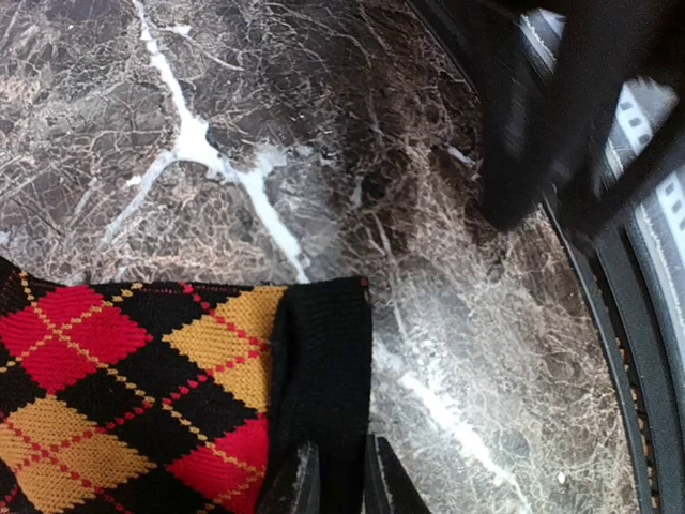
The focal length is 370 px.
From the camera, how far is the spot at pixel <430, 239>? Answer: around 4.6 inches
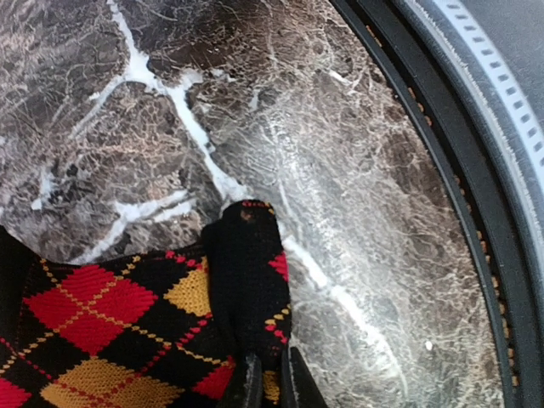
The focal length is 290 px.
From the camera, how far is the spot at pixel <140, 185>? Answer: around 4.2 inches
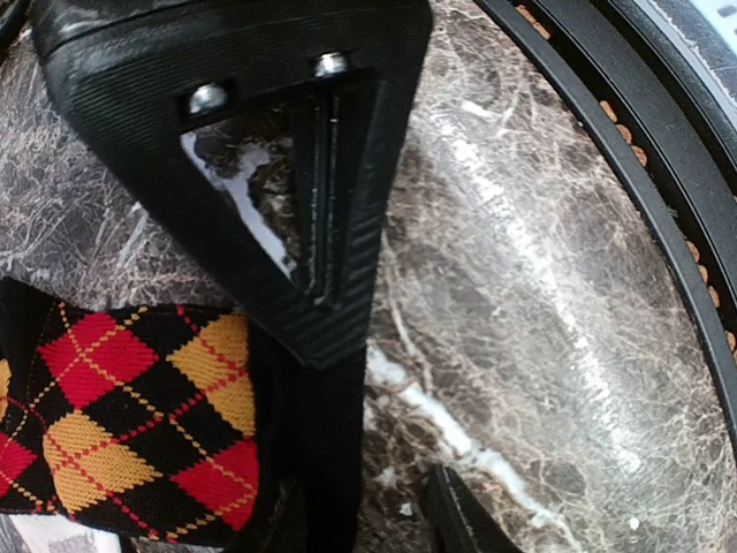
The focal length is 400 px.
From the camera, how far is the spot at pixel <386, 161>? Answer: around 2.9 inches
